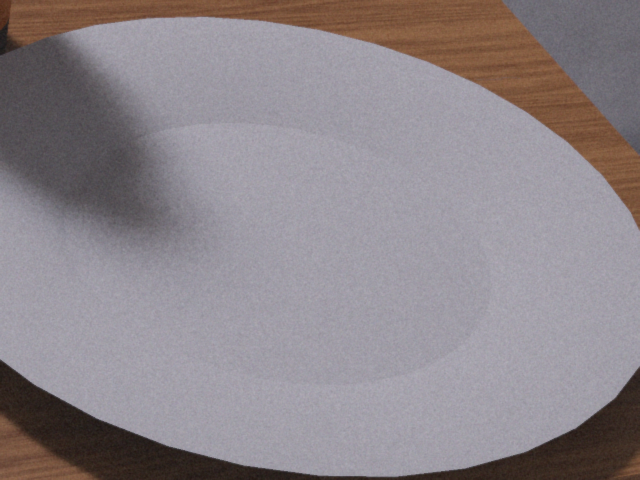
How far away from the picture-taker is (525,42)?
0.77 m

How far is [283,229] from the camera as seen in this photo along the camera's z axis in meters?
0.64

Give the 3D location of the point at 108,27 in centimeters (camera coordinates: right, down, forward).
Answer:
(-7.2, -7.2, 69.5)

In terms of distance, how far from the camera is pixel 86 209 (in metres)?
0.63

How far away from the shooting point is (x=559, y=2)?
1.79 m

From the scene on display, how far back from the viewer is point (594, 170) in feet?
2.22

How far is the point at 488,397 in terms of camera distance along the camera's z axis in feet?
1.89

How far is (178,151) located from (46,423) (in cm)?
13.8

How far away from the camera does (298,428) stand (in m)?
0.55

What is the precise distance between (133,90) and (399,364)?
0.479 ft

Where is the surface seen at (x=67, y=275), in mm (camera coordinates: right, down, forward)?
(-74, 10, 596)

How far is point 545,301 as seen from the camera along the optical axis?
2.041 ft

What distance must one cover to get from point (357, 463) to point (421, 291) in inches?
3.86

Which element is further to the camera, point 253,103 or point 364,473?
point 253,103

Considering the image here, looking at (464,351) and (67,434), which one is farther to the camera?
(464,351)

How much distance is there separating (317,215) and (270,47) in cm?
8.6

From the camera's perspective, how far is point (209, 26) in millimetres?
709

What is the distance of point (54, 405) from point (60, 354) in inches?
0.58

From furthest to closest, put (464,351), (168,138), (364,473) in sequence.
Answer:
(168,138) → (464,351) → (364,473)

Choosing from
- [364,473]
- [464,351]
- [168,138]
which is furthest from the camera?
[168,138]

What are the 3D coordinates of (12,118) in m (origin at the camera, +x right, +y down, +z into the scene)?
(-0.097, -0.038, 0.646)
